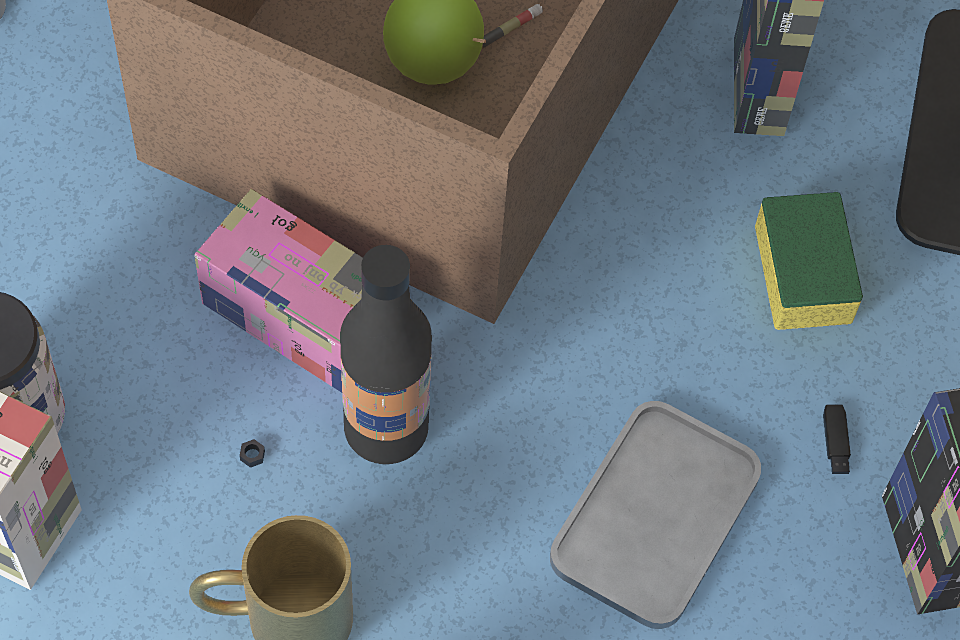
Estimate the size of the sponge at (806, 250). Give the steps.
Physical span: about 9.7 cm
Endpoints: (796, 195), (821, 325)
Apparent span = sqrt((821 - 796)^2 + (325 - 195)^2) = 132 px
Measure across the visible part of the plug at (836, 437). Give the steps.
Physical span: about 5.0 cm
Endpoints: (833, 405), (841, 473)
Apparent span = sqrt((841 - 833)^2 + (473 - 405)^2) = 68 px
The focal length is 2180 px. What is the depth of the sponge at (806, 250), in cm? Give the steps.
Depth = focal length * physical span / apparent span = 2180 * 9.7 / 132 = 160.2 cm
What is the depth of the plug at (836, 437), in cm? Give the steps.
Depth = focal length * physical span / apparent span = 2180 * 5.0 / 68 = 160.3 cm
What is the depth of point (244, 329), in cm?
157.0
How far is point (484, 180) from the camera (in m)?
1.421
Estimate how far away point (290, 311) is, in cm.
149.8
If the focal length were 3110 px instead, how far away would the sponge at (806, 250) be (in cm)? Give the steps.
Depth = focal length * physical span / apparent span = 3110 * 9.7 / 132 = 228.5 cm
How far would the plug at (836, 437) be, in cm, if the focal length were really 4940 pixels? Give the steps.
Depth = focal length * physical span / apparent span = 4940 * 5.0 / 68 = 363.2 cm
